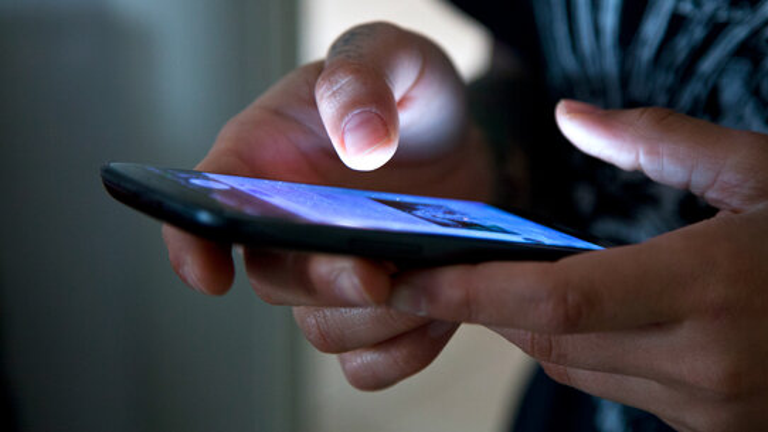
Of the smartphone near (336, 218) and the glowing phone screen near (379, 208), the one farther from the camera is the glowing phone screen.
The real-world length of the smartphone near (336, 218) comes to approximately 10.2 cm.
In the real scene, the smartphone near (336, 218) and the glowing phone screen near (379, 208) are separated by 3.8 cm, point to point.
